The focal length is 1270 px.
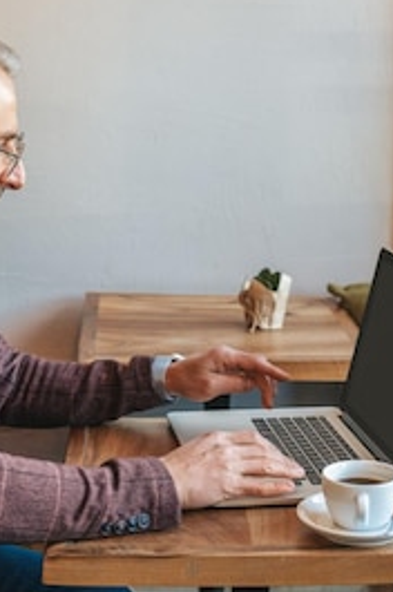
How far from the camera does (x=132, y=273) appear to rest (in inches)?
107

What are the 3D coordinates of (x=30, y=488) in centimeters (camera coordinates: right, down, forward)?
(-19, 22, 146)

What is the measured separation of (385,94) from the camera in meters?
2.67

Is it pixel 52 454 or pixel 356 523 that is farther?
pixel 52 454

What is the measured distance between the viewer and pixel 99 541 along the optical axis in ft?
4.75

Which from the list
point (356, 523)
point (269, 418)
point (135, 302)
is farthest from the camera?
point (135, 302)

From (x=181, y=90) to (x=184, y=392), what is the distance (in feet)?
3.12

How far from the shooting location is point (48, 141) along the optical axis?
105 inches

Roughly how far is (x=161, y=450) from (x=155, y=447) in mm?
19

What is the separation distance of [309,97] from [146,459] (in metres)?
1.32

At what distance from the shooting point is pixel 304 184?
2.71 metres

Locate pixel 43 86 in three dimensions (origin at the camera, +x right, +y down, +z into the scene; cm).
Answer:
(-32, -43, 263)

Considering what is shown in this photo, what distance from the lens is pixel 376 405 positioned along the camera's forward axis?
175 centimetres

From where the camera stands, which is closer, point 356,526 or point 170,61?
point 356,526

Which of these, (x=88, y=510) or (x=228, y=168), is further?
(x=228, y=168)

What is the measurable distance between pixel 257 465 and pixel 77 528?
0.79 feet

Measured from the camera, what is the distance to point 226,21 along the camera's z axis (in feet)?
8.62

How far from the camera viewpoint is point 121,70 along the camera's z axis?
8.65 feet

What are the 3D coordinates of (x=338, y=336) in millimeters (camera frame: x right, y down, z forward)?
(260, 74, 2356)

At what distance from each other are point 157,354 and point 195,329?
0.63 feet

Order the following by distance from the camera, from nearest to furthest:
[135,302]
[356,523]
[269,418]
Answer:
[356,523] < [269,418] < [135,302]

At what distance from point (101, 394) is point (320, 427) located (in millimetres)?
332

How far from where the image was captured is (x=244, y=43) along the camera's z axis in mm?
2639
